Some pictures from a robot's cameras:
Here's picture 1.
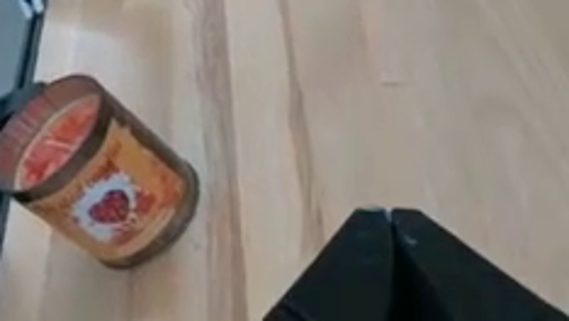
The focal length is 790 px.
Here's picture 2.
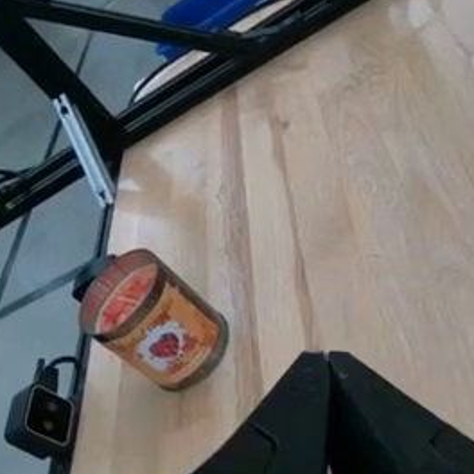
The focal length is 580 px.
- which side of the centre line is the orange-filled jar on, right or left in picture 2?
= left
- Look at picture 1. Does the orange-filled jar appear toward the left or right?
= left
